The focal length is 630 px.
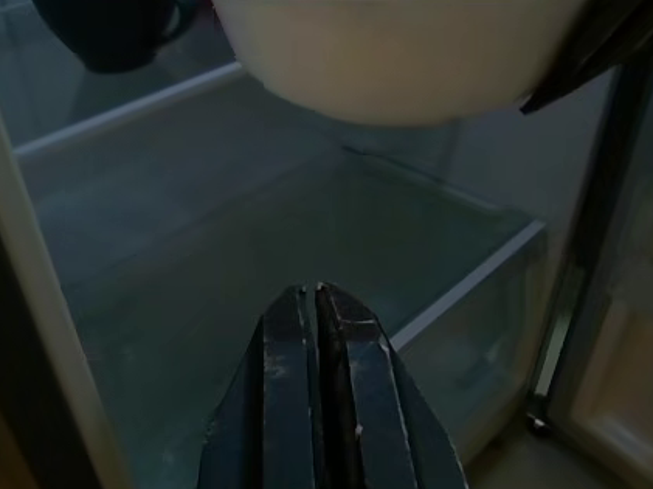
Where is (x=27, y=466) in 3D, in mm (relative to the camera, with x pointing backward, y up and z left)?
(-247, -90, 121)

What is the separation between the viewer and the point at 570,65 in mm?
233

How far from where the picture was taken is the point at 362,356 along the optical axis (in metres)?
0.082

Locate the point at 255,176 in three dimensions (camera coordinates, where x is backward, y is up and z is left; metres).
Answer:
(-0.665, 0.073, 0.076)

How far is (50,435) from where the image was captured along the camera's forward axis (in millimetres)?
236

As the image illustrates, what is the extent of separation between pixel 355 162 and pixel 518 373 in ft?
0.986

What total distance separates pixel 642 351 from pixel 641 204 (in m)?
0.156

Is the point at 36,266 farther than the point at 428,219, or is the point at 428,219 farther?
the point at 428,219

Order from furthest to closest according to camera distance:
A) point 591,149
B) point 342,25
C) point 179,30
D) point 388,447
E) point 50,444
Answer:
point 591,149
point 179,30
point 50,444
point 342,25
point 388,447

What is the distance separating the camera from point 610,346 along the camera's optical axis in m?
0.641

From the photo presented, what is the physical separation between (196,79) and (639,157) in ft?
1.220

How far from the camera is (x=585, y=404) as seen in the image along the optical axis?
700 millimetres

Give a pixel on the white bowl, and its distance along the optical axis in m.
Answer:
(402,27), 0.178 m

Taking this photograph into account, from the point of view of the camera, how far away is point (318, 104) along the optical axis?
0.232m

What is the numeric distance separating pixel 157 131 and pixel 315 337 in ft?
0.973

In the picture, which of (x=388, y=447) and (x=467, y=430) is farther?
(x=467, y=430)

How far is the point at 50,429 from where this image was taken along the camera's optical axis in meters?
0.235

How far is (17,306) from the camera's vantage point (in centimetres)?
20.0
